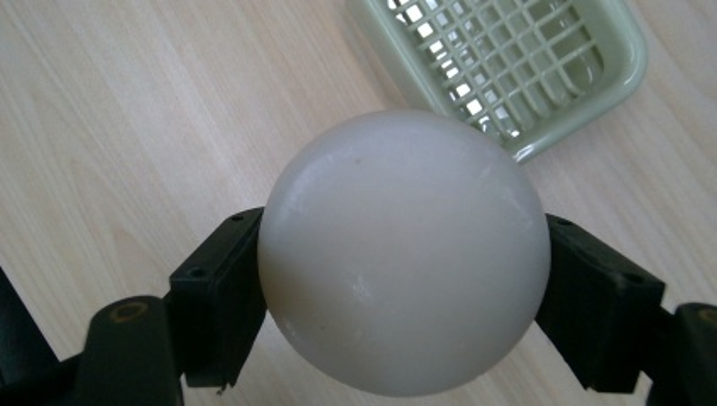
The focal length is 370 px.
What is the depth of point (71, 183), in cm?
19.4
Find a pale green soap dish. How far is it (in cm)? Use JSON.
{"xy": [518, 65], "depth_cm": 15.7}
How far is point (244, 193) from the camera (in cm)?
18.9
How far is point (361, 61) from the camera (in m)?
0.18
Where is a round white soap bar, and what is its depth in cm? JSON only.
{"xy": [405, 242], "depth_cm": 7.3}
